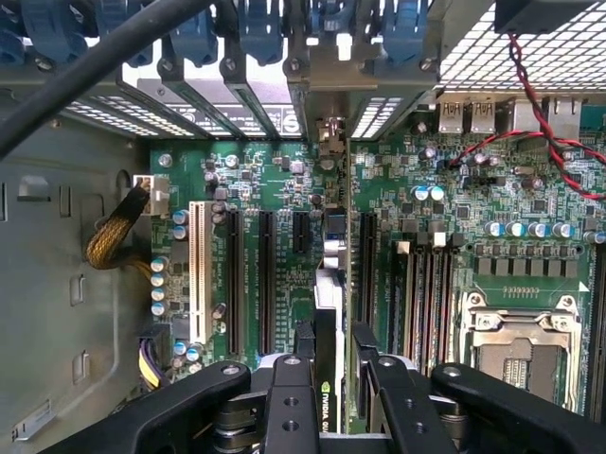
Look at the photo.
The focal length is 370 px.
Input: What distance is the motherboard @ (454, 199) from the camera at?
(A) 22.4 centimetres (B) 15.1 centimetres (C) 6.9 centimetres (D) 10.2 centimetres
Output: (A) 22.4 centimetres
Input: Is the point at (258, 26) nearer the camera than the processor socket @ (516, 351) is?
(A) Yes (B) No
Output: (A) Yes
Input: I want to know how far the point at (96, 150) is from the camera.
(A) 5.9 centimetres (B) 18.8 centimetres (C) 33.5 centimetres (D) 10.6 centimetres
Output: (B) 18.8 centimetres
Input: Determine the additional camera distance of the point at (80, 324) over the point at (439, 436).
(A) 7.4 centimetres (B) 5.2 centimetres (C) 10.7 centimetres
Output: (C) 10.7 centimetres
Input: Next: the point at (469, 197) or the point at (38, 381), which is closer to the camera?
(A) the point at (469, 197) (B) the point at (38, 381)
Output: (B) the point at (38, 381)
